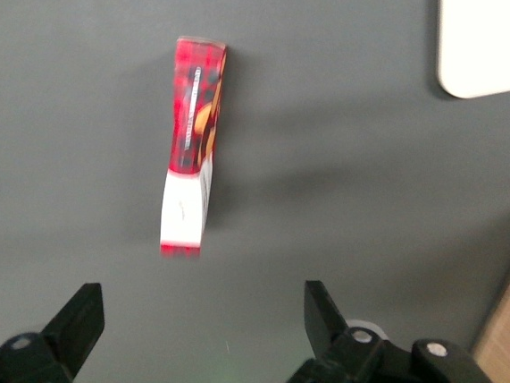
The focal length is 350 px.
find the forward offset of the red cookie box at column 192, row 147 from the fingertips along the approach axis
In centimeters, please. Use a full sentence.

Ignoring sideways offset, the red cookie box at column 192, row 147 is ahead of the fingertips along the tool axis by 18.5 cm.

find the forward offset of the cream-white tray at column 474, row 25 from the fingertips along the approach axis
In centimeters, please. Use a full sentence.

Ignoring sideways offset, the cream-white tray at column 474, row 25 is ahead of the fingertips along the tool axis by 25.0 cm.

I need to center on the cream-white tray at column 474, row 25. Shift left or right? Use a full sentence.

Horizontally, the cream-white tray at column 474, row 25 is offset from the gripper to the right.

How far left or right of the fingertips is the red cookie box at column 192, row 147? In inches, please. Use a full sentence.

To be in line with the red cookie box at column 192, row 147, the fingertips should slide 0.8 in to the left.

